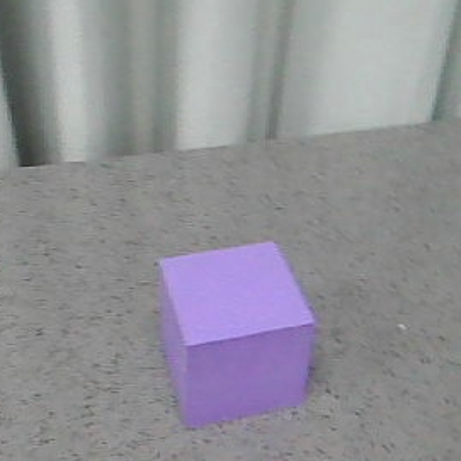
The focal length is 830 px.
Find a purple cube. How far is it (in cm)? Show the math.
Pixel: (239, 324)
Opposite edges: (222, 250), (255, 412)
Apparent size = √((255 − 222)² + (412 − 250)²) = 165 px
Real size ≈ 8.0 cm
Distance from the camera = focal length × real size ÷ apparent size = 830 × 8.0 ÷ 165 = 40.2 cm
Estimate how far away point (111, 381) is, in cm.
42.8
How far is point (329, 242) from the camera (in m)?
0.513
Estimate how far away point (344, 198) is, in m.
0.547
